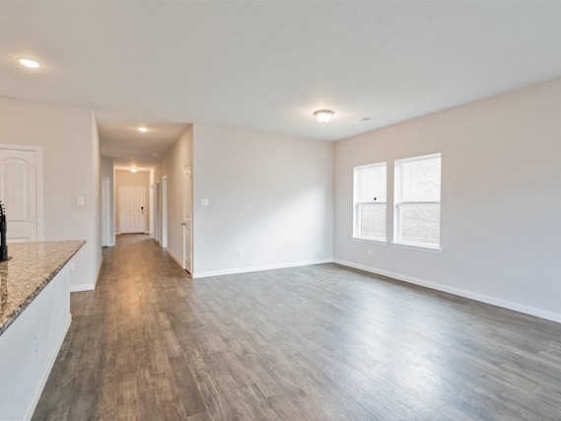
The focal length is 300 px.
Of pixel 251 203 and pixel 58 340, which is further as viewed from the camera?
pixel 251 203

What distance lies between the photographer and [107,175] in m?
9.01

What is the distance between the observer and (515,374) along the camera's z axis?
7.21 ft

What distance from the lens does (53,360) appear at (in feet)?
7.96

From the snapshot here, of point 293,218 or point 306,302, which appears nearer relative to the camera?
point 306,302

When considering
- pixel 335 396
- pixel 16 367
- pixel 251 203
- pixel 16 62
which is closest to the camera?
pixel 16 367

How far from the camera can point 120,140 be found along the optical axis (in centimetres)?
654

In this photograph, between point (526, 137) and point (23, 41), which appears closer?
point (23, 41)

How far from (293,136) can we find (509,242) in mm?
4014

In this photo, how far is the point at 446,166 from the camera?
14.0ft

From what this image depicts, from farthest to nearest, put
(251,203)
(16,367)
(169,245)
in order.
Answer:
(169,245), (251,203), (16,367)

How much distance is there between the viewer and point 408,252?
4844mm

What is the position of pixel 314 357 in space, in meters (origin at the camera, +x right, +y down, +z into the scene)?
(0.28, 1.23, 2.50)

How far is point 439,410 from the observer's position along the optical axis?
1.83 m

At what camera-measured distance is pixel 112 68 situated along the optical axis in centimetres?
310

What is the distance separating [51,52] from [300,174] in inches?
167

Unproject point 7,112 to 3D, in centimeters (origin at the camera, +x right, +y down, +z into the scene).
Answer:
(-352, -126, 403)

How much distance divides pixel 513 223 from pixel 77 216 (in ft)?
19.1

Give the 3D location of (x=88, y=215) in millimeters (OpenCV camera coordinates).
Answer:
(-2810, 72, 4527)

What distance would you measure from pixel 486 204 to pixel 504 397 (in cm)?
259

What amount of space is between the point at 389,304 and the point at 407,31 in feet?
9.85

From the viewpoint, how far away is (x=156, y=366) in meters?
2.40

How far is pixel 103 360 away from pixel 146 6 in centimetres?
271
